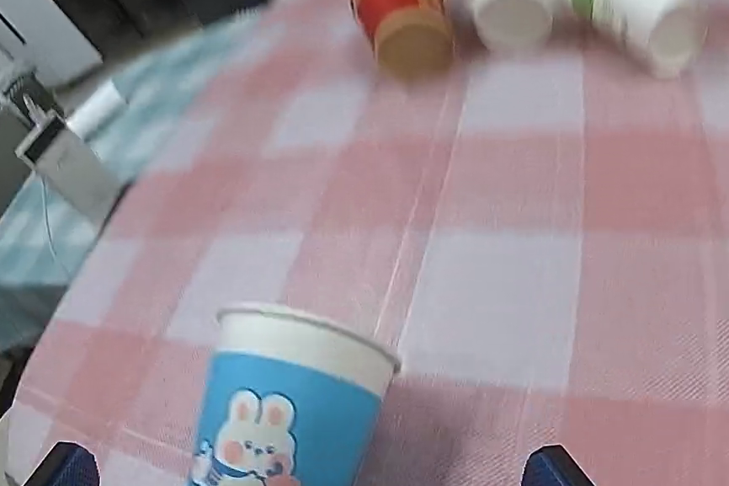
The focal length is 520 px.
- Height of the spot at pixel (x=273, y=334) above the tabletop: 8.0 cm.
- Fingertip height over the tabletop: 7.9 cm.
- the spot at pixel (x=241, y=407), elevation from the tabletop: 7.2 cm.
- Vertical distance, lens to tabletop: 19.2 cm.
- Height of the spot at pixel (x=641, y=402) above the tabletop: 0.0 cm.
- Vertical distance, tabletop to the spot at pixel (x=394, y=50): 3.2 cm.
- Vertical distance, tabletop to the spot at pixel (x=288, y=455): 6.0 cm.
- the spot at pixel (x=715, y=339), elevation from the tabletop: 0.0 cm.
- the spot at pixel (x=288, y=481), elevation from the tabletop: 5.5 cm.
